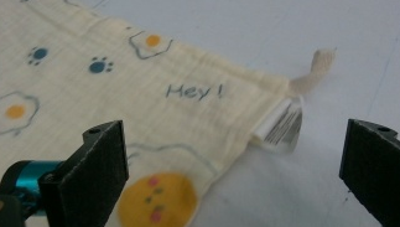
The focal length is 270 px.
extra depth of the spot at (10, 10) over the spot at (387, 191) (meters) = 0.145
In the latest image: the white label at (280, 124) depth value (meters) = 0.144
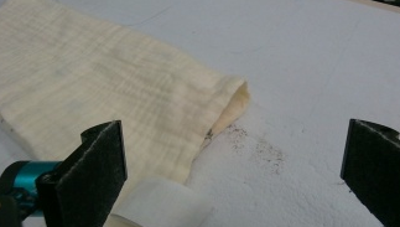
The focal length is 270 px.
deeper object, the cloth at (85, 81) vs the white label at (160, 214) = cloth
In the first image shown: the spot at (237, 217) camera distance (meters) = 0.119
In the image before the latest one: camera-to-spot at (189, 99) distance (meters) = 0.158
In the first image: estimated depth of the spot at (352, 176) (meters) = 0.092
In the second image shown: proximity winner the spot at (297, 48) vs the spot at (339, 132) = spot at (339, 132)
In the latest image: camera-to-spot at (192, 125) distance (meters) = 0.181
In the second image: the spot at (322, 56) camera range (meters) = 0.267
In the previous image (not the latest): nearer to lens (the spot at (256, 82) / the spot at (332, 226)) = spot at (332, 226)
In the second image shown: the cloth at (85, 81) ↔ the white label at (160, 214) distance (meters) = 0.142
